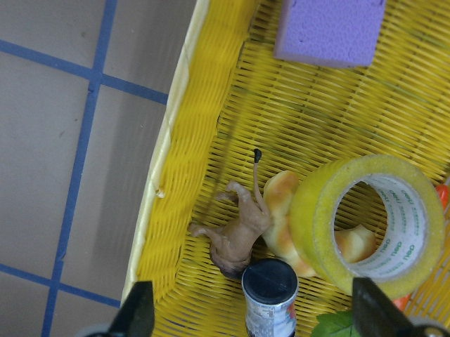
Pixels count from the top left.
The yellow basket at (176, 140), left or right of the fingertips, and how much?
left 2.0 inches
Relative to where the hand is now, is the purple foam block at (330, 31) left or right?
right
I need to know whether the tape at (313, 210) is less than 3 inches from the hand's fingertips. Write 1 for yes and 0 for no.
0
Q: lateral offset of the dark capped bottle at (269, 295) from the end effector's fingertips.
right 0.9 inches
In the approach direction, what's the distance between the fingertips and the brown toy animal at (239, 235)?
4.8 inches
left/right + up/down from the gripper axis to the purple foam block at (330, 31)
right 2.3 inches / up 5.6 inches
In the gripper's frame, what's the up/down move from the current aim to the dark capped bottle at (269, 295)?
down 2.3 inches
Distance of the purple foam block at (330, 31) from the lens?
8.6 inches
